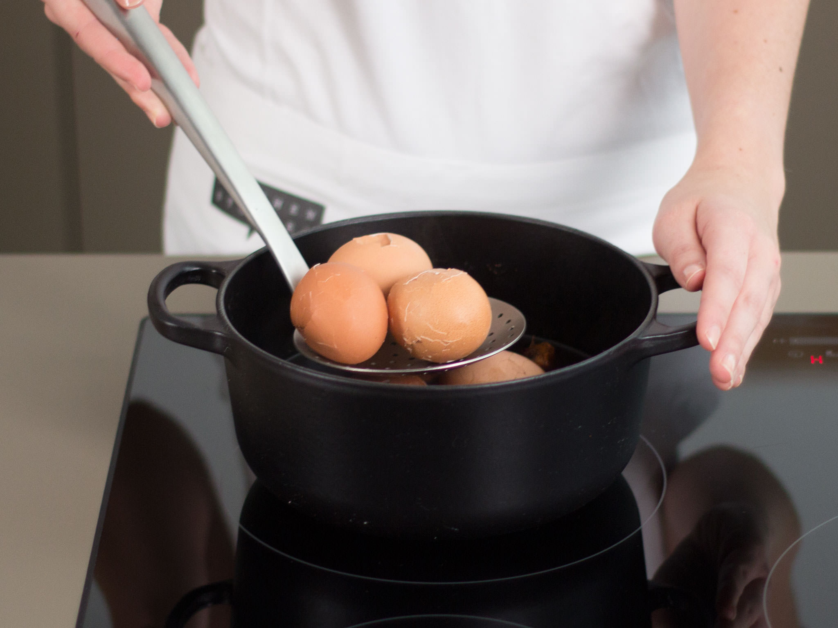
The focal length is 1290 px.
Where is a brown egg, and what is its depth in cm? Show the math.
Pixel: (493, 370)
Opposite edges: (437, 380), (540, 367)
Apparent size = √((540 − 437)² + (380 − 367)²) = 104 px
Real size ≈ 5.4 cm
Distance = focal length × real size / apparent size = 1290 × 5.4 / 104 = 67.0 cm
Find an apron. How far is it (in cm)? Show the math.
Pixel: (398, 175)
Opposite edges: (172, 163), (674, 183)
Apparent size = √((674 − 172)² + (183 − 163)²) = 502 px
Real size ≈ 36.8 cm
Distance = focal length × real size / apparent size = 1290 × 36.8 / 502 = 94.6 cm
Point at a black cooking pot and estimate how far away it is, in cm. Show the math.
Pixel: (442, 425)
Opposite edges: (169, 337), (693, 342)
Apparent size = √((693 − 169)² + (342 − 337)²) = 524 px
Real size ≈ 23.2 cm
Distance = focal length × real size / apparent size = 1290 × 23.2 / 524 = 57.1 cm
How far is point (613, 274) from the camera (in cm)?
67.9
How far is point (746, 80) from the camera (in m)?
0.780
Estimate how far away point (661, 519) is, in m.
0.623
